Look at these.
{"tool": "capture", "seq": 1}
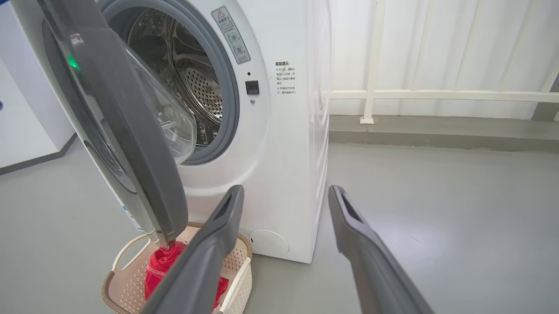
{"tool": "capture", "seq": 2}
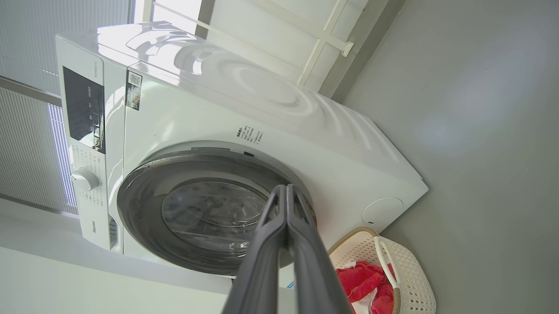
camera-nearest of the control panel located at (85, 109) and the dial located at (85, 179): The control panel.
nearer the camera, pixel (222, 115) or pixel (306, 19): Pixel (222, 115).
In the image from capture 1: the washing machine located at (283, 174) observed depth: 404 mm.
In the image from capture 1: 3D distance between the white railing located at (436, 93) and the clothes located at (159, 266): 1228 mm.
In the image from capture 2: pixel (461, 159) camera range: 484 mm.
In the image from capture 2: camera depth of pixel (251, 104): 435 mm.
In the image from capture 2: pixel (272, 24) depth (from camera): 1084 mm.
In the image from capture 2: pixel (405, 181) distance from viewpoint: 478 mm.
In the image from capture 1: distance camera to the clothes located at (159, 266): 402 mm.
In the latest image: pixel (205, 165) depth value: 405 mm.
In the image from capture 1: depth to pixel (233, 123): 401 mm.
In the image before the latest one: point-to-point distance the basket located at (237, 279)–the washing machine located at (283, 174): 205 mm.
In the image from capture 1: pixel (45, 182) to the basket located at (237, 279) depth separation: 715 mm.
